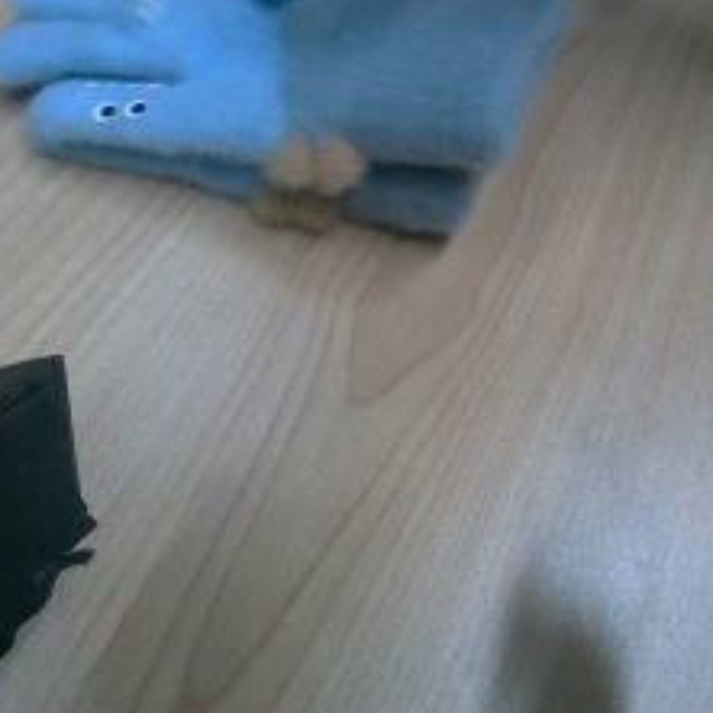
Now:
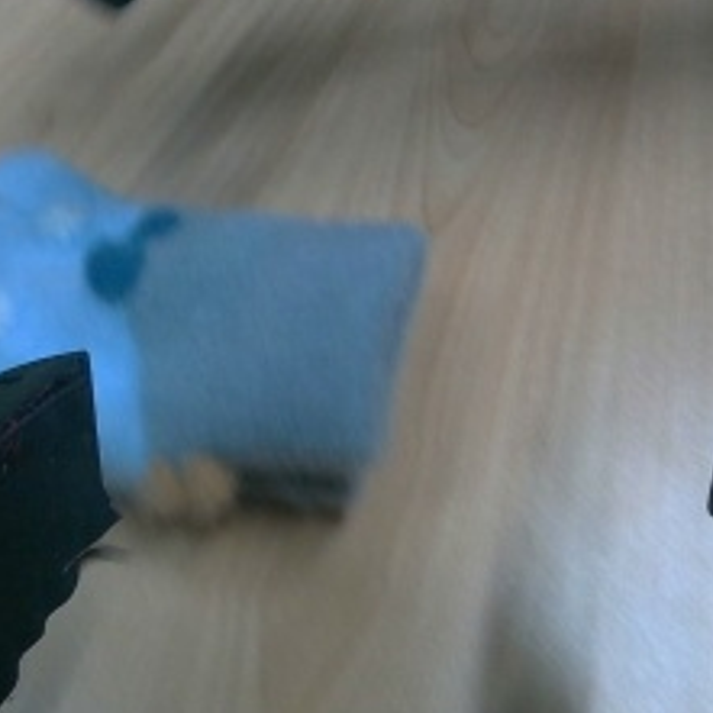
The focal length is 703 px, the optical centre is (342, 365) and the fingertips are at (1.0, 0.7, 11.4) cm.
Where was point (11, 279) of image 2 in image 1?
out of view
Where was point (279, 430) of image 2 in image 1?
[422, 117]
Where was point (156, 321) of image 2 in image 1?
[309, 27]
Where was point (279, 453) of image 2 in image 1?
[416, 141]
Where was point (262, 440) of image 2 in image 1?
[404, 126]
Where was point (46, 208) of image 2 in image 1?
out of view
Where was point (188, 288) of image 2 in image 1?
[343, 6]
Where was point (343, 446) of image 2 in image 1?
[481, 136]
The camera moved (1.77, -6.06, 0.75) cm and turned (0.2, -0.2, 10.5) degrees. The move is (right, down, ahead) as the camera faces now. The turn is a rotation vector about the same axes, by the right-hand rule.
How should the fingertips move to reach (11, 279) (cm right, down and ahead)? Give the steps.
Match in image 1: out of view, so can't triangulate
Estimated depth ≈ 15.9 cm
Right of the camera = (x - centre x) * depth / focal length = (11 - 342) * 15.9 / 703 = -7.5 cm
Down from the camera = (y - centre y) * depth / focal length = (279 - 365) * 15.9 / 703 = -1.9 cm
Offset = (right, down, depth) - fingertips = (-7.5, -1.9, 15.9) - (1.0, 0.7, 11.4) = (-8.5, -2.6, 4.5) cm
Between the fingers? no
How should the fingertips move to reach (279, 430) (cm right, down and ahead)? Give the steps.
Match in image 1: (422, 117)
Lens distortion: small
With the camera's turn undone = (422, 117) rotated by (-0.2, 0.2, -10.5) degrees = (378, 109)
Parallax in y = 109 - 430 = -321 px
Pixels from centre = 109 - 365 = -256 px
Depth = (focal length * move down - pixels from centre * move ahead) / parallax = (703 * (-6.06) - (-256) * 0.75) / (-321) = (-4260.18 - (-192)) / (-321) = -4068.18 / (-321) = 12.7 cm
Right of the camera = (x - centre x) * depth / focal length = (279 - 342) * 12.7 / 703 = -1.1 cm
Down from the camera = (y - centre y) * depth / focal length = (430 - 365) * 12.7 / 703 = 1.2 cm
Offset = (right, down, depth) - fingertips = (-1.1, 1.2, 12.7) - (1.0, 0.7, 11.4) = (-2.1, 0.5, 1.3) cm
Between the fingers? maybe
